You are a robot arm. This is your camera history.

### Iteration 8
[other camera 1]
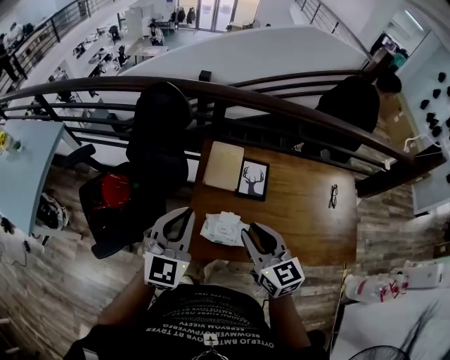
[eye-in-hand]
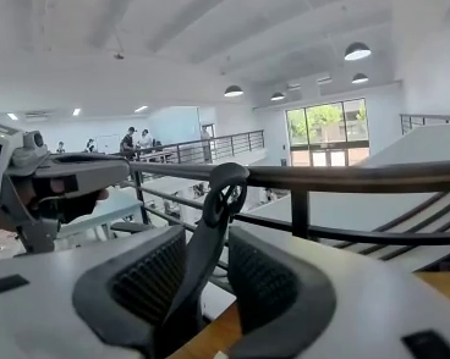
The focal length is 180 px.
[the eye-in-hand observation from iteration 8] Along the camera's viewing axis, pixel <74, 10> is 1.57 meters out.

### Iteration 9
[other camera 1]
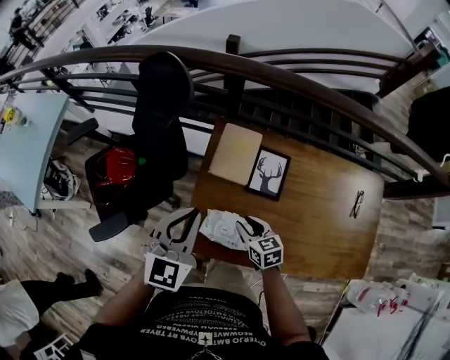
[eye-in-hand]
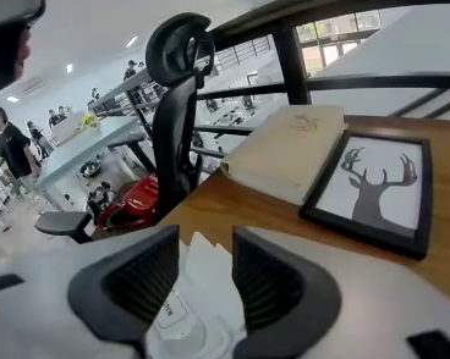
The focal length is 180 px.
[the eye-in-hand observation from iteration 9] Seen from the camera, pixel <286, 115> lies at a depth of 0.36 meters.
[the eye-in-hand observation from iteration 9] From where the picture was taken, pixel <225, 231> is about 0.27 meters away.
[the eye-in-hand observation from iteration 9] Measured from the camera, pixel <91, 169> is 2.51 meters away.
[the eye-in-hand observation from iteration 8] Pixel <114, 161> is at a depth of 0.20 meters.
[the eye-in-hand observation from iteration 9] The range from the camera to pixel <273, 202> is 0.28 meters.
